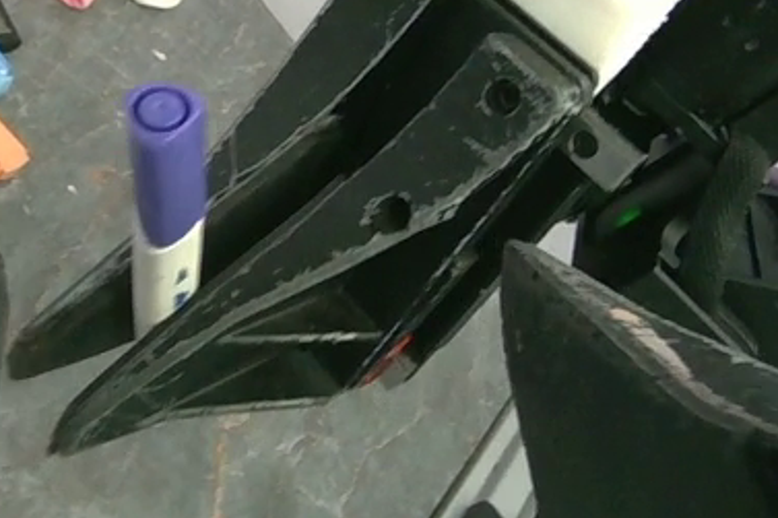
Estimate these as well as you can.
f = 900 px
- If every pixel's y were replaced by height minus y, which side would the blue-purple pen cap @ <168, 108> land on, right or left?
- left
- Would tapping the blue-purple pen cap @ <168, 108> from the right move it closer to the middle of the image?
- no
